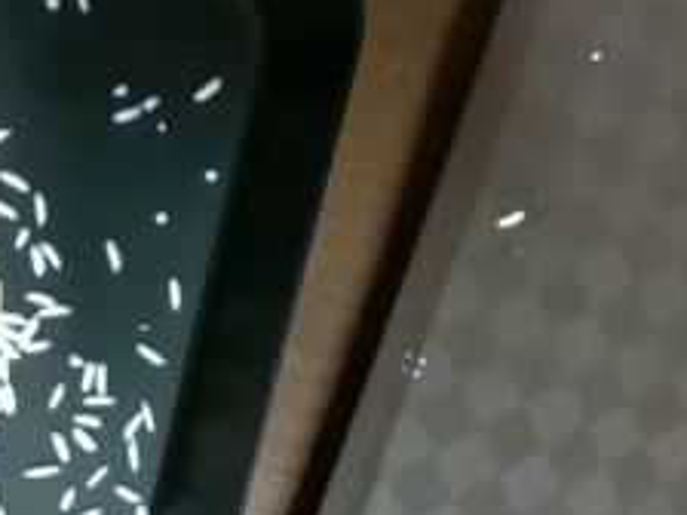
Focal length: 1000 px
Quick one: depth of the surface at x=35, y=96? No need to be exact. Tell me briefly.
8 in.
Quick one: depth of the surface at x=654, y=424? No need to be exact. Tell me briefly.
10 in.
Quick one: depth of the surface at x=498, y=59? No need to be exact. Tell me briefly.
9 in.
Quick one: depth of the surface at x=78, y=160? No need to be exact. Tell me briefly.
8 in.
